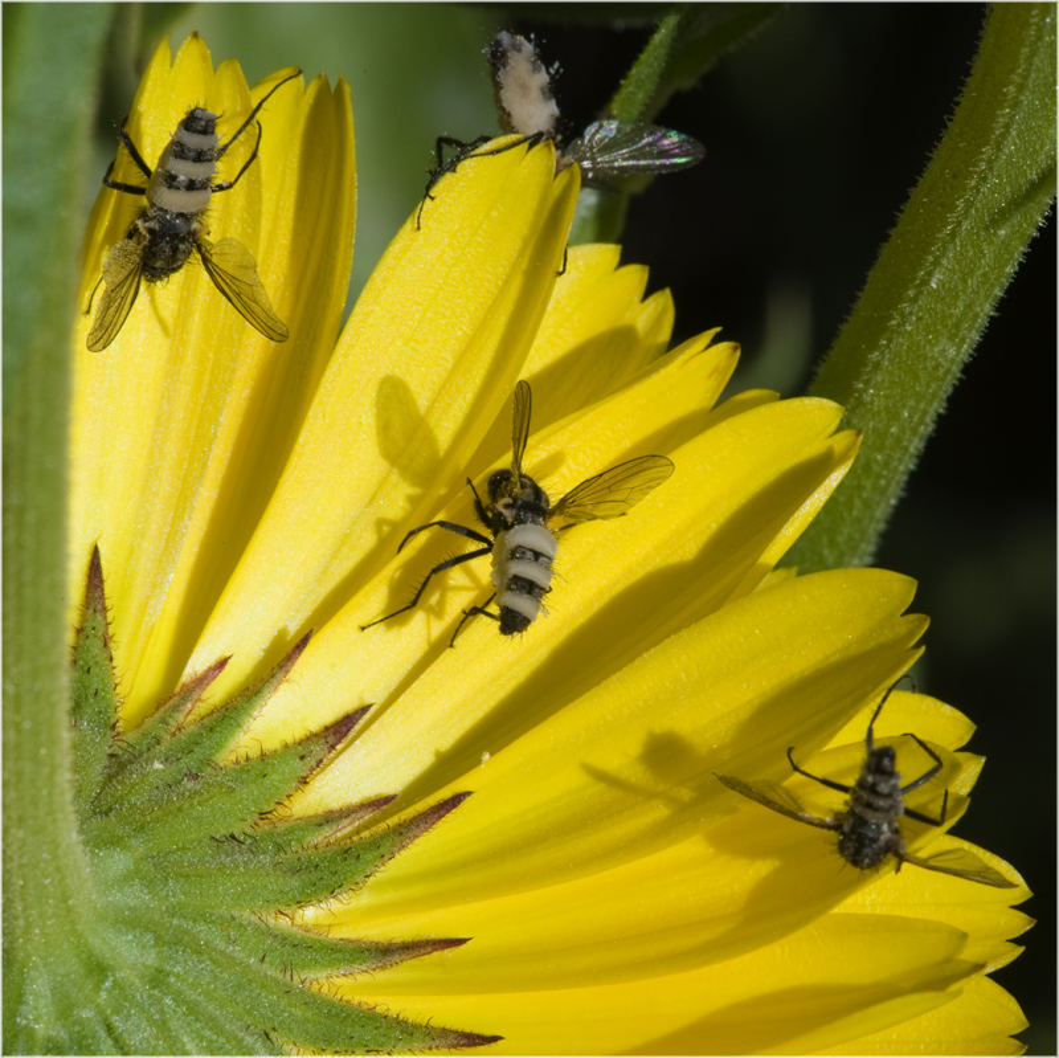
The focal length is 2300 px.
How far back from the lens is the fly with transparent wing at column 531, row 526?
Looks like 7.1 cm.
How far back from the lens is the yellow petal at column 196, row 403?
Looks like 7.1 cm.
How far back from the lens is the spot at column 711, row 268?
Looks like 9.2 cm.
